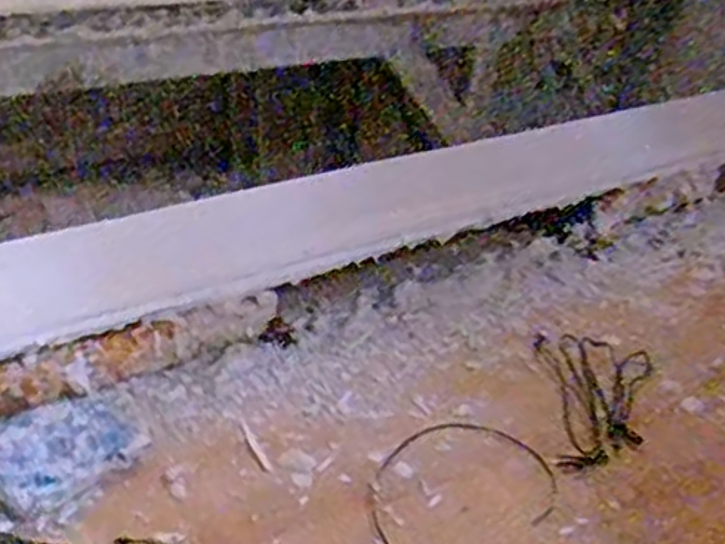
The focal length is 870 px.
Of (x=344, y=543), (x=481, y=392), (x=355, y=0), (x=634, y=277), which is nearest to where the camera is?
(x=344, y=543)

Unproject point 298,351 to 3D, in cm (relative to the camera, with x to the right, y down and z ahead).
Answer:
(-4.9, 5.9, 65.1)

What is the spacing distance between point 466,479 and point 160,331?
0.739ft

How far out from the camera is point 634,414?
628 mm

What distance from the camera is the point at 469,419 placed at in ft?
1.98

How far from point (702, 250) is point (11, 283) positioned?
0.64 meters

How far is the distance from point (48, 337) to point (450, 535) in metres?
0.27

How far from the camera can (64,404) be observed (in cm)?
54.0

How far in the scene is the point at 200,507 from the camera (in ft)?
1.66

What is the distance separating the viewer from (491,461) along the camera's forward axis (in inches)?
22.56

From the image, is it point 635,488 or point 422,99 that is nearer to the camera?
point 635,488

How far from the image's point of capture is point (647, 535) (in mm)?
531

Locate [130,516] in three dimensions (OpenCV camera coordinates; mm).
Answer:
(-132, 140, 492)

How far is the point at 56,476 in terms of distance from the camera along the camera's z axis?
1.620 ft

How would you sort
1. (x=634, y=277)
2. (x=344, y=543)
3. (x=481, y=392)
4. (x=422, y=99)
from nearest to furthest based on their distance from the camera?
(x=344, y=543) → (x=481, y=392) → (x=634, y=277) → (x=422, y=99)

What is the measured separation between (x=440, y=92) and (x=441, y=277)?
133.1cm

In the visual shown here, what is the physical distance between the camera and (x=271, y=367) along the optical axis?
632mm

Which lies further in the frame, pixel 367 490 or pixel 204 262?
pixel 204 262

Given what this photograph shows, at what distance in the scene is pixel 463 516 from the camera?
53.0 centimetres

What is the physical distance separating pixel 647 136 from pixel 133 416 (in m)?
0.87

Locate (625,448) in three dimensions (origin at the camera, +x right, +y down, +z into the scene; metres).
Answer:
(0.175, 0.118, 0.599)

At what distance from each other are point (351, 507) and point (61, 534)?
0.17 metres
